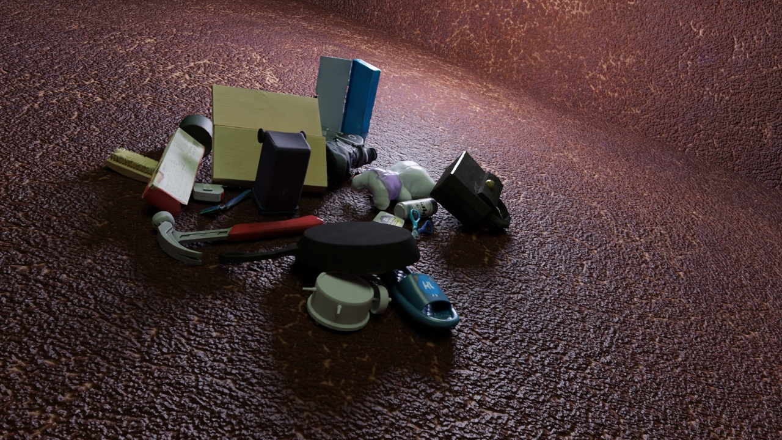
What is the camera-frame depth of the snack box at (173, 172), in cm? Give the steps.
Edges: (194, 138), (159, 209)
Real size parallel to the image plane ~ 16.0 cm
Size in the image = sqrt((194 - 159)**2 + (209 - 138)**2) = 79 px
Focal length ~ 560 px
Distance from the camera = focal length * real size / size in the image = 560 * 16.0 / 79 = 113.4 cm
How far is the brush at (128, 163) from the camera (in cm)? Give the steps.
Edges: (109, 156), (153, 173)
Real size parallel to the image plane ~ 9.7 cm
Size in the image = sqrt((153 - 109)**2 + (173 - 156)**2) = 47 px
Distance from the camera = focal length * real size / size in the image = 560 * 9.7 / 47 = 115.6 cm
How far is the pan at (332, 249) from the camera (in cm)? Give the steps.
Edges: (220, 254), (420, 253)
Real size parallel to the image plane ~ 35.6 cm
Size in the image = sqrt((420 - 220)**2 + (254 - 253)**2) = 200 px
Distance from the camera = focal length * real size / size in the image = 560 * 35.6 / 200 = 99.7 cm
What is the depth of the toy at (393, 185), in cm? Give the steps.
Edges: (353, 189), (424, 168)
Real size parallel to the image plane ~ 17.7 cm
Size in the image = sqrt((424 - 353)**2 + (189 - 168)**2) = 74 px
Distance from the camera = focal length * real size / size in the image = 560 * 17.7 / 74 = 133.9 cm
